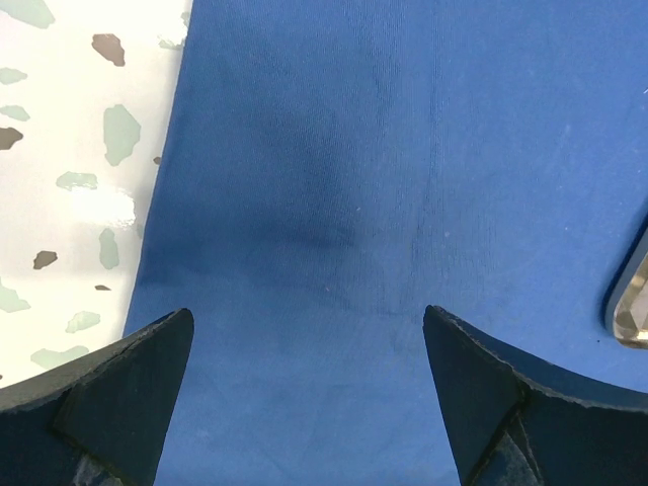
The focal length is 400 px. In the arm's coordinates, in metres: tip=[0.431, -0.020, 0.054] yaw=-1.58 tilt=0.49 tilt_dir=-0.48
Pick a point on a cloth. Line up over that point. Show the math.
Cloth: at (377, 159)
Spot straight below the gripper: (294, 271)
Gap right in the picture ≈ 0.037 m
Gap up in the picture ≈ 0.048 m
Picture right, in the arm's axes = (cos(yaw), sin(yaw)) = (cos(-1.58), sin(-1.58)) = (-0.009, -1.000)
Picture up, in the arm's axes = (-sin(yaw), cos(yaw)) = (1.000, -0.009)
Move = gap right × picture right + gap up × picture up = 0.037 × (-0.009, -1.000) + 0.048 × (1.000, -0.009) = (0.048, -0.037) m
Target = tip + move = (0.431, -0.020) + (0.048, -0.037) = (0.479, -0.057) m
Length of the move = √(0.048² + (-0.037)²) = 0.061 m
Already lined up (within 0.02 m)? 0.061 ≥ 0.02, so no
